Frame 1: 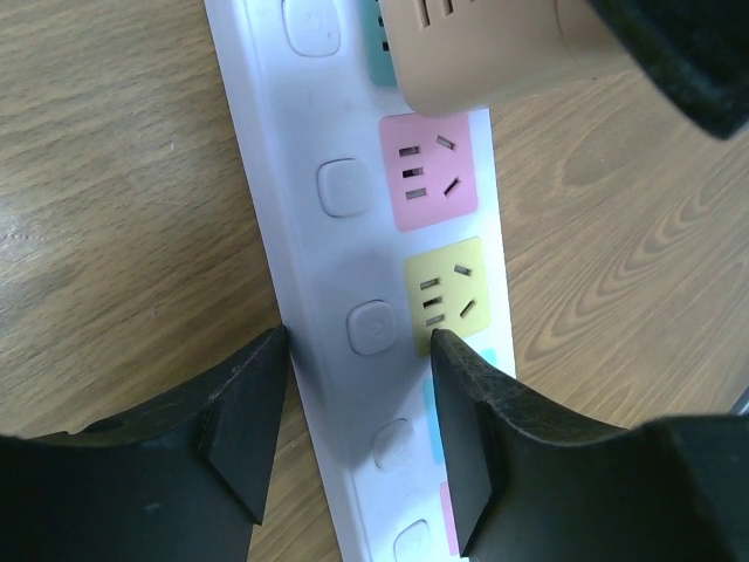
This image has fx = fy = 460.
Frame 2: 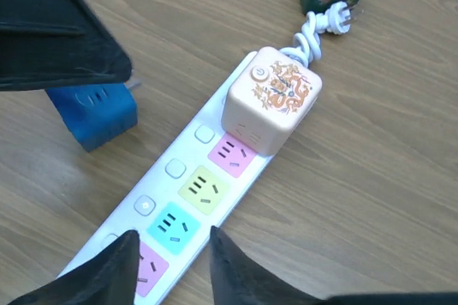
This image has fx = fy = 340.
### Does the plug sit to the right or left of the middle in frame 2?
left

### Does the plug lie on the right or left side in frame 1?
right

